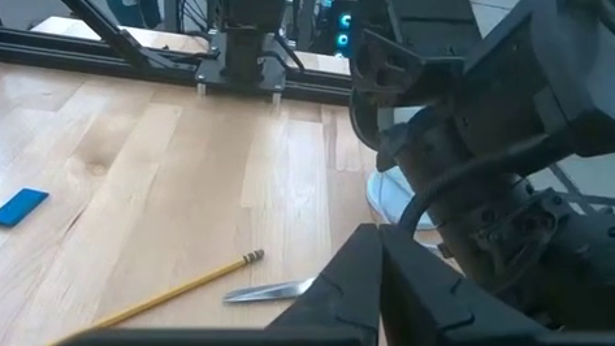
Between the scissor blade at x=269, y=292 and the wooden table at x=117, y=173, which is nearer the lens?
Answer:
The scissor blade is the nearer one.
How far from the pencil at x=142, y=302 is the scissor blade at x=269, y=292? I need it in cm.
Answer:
Straight line: 10 centimetres.
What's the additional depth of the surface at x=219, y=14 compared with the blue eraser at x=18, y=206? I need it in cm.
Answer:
Looks like 19 centimetres.
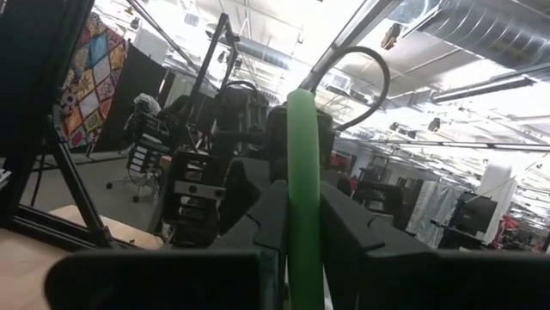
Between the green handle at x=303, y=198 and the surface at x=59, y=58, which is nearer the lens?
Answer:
The green handle at x=303, y=198 is the nearer one.
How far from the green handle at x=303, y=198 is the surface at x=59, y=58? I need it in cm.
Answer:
Straight line: 64 centimetres.
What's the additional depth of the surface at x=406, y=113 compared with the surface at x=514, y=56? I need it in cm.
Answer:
Looks like 232 centimetres.
